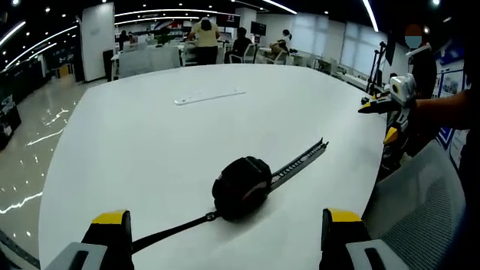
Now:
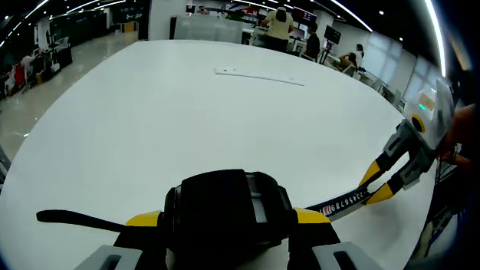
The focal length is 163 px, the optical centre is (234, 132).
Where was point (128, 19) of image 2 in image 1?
[61, 63]
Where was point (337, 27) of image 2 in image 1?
[261, 19]
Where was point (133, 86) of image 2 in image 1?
[118, 135]
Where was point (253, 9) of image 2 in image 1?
[177, 23]
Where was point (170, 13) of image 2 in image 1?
[101, 47]
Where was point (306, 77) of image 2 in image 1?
[246, 83]
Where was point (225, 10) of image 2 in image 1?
[150, 31]
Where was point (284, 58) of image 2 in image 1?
[224, 70]
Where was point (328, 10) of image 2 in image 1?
[250, 5]
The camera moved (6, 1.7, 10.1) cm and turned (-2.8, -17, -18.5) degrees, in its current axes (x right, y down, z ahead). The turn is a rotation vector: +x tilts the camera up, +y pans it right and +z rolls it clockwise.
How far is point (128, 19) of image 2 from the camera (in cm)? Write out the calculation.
Same point in image 1: (61, 63)
Lens distortion: too large to triangulate
Depth by eye ≈ 371.4 cm
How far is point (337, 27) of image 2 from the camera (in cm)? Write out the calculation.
Same point in image 1: (261, 19)
Lens distortion: too large to triangulate
Depth by eye ≈ 502.0 cm
